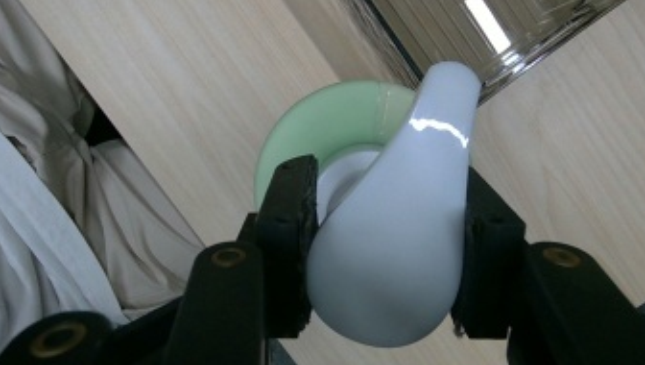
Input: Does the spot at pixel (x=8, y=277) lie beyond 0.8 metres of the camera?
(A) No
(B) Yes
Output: A
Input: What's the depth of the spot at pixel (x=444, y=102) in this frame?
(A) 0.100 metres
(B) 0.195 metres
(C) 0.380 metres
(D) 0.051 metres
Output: A
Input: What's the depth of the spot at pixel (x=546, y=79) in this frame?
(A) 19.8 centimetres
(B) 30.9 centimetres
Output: B
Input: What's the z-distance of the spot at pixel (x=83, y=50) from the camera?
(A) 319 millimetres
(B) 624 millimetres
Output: A
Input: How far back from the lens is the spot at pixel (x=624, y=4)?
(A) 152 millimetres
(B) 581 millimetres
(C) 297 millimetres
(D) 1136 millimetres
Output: C
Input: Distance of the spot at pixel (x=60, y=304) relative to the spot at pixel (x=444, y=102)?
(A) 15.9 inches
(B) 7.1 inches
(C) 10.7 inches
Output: A
